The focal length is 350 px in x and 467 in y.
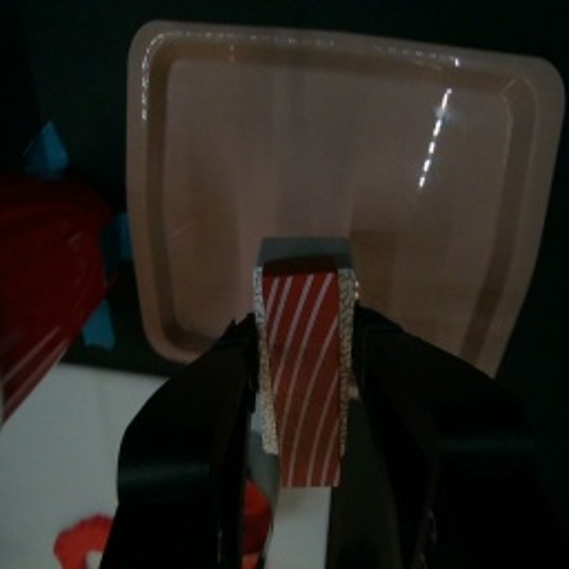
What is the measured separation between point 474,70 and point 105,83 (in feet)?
0.678

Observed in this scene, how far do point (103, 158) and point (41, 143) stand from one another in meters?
0.037

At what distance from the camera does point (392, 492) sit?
0.338ft

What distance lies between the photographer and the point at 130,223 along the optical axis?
214mm

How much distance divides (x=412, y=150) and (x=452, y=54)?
0.039 metres

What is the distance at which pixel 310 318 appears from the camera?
123 millimetres

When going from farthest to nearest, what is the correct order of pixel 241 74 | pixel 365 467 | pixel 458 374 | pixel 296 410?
pixel 365 467
pixel 241 74
pixel 296 410
pixel 458 374

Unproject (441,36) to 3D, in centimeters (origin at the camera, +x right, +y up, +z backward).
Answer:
(7.9, 9.4, -17.6)

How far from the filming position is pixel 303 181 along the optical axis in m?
0.205

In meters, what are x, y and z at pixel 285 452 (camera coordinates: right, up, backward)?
(0.000, -0.053, -0.145)

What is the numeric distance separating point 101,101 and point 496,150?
0.752ft

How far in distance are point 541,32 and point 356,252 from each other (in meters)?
0.121

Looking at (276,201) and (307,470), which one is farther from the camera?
(276,201)

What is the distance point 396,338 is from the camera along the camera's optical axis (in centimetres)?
10.9

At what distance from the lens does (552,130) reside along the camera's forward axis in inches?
6.90

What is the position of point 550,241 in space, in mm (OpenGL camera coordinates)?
(149, 18, -196)

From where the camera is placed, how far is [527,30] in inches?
6.69

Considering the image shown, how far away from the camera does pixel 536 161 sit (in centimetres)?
18.0

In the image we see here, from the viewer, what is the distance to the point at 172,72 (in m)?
0.199

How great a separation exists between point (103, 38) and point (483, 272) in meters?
0.245

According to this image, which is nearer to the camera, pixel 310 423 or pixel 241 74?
pixel 310 423

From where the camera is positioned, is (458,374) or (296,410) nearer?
(458,374)

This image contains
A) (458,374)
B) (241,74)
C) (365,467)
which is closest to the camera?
(458,374)
